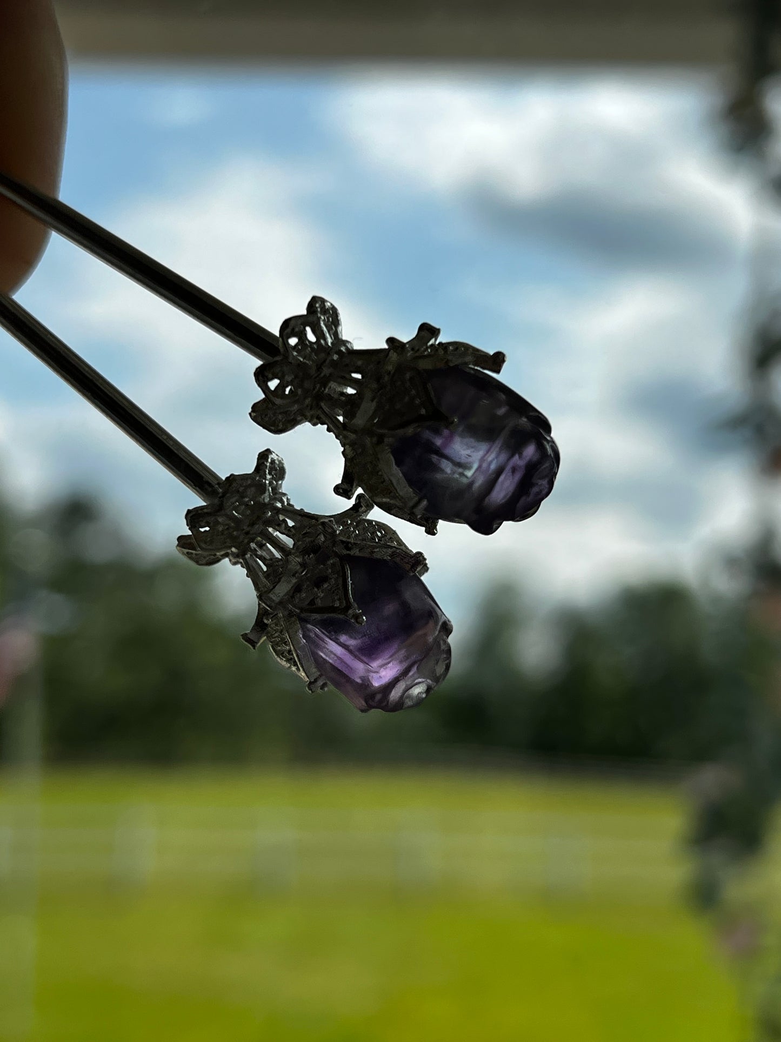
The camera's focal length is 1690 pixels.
Width-wise, the purple gemstone at (x=480, y=453) comes in at 0.5 inches.
